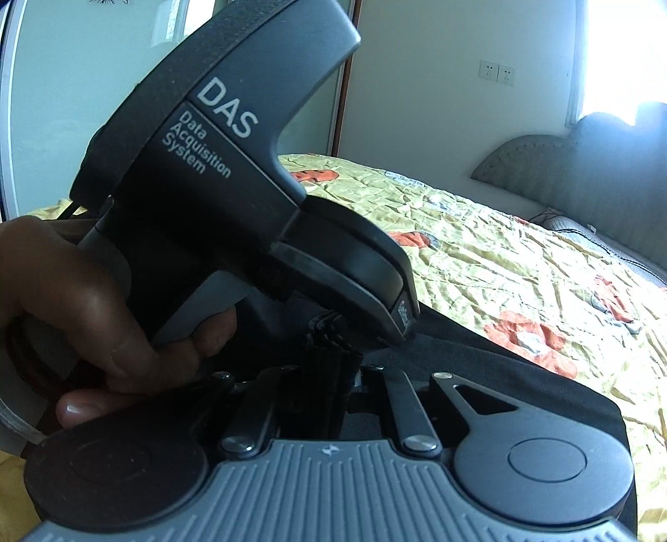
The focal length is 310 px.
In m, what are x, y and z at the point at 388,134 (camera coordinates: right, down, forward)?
(0.294, -0.713, 1.415)

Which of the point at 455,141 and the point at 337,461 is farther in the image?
the point at 455,141

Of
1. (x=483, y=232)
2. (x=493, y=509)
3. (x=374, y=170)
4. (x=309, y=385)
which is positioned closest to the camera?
(x=493, y=509)

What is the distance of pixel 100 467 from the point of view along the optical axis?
39 millimetres

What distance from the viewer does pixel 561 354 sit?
0.244 metres

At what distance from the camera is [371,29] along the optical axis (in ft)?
3.982

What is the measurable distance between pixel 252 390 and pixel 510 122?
1521 mm

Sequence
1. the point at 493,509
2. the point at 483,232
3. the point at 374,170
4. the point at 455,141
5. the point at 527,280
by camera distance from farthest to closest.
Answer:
the point at 455,141 > the point at 374,170 > the point at 483,232 > the point at 527,280 > the point at 493,509

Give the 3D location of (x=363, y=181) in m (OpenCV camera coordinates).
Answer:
(0.070, -0.200, 0.618)

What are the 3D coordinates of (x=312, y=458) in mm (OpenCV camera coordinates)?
(-3, 34, 51)

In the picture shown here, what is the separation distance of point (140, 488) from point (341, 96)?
1713 mm

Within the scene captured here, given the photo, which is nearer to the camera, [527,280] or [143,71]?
[527,280]

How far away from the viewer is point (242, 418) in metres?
0.065

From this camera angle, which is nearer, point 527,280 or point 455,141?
point 527,280

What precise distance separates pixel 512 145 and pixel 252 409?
1.487 metres

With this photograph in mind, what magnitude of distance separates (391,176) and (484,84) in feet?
3.089

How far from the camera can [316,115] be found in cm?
145.6

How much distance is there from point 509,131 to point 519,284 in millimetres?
1160

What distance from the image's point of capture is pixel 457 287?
13.49 inches

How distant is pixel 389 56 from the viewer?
1248mm

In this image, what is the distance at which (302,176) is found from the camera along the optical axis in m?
0.558

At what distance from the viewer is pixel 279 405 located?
8.0 centimetres

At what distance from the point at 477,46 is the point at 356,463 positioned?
5.389ft
